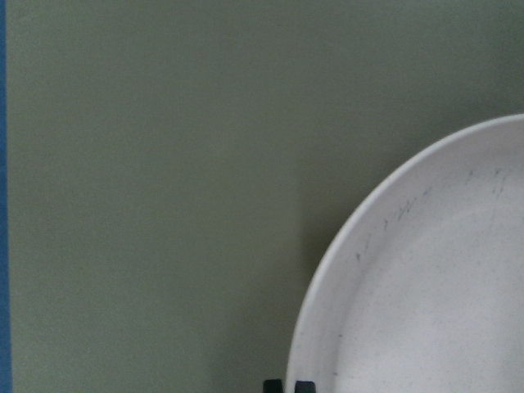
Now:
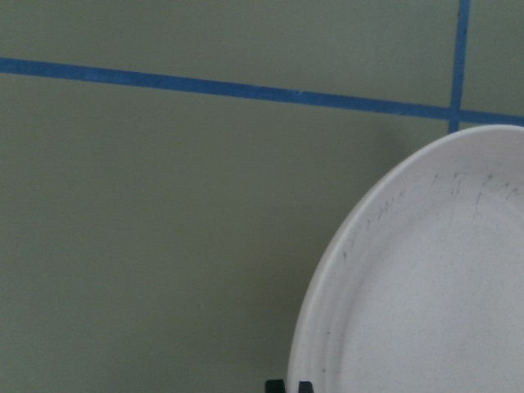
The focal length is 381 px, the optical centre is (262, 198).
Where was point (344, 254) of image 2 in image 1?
moved
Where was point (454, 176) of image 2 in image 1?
moved
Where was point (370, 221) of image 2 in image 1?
moved
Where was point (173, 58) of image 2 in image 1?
out of view
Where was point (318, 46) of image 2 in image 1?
out of view
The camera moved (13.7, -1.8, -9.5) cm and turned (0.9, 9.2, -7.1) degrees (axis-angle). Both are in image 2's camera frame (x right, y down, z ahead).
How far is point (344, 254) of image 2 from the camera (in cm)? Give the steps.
Same point in image 1: it moved, so can't triangulate
Estimated depth ≈ 17.6 cm
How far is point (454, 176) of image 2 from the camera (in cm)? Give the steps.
Same point in image 1: it moved, so can't triangulate
Estimated depth ≈ 20.4 cm
